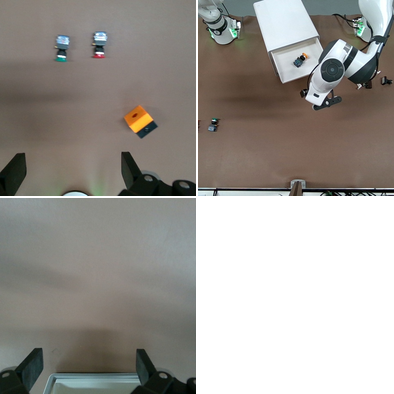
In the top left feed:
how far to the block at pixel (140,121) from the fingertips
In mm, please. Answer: 405 millimeters.
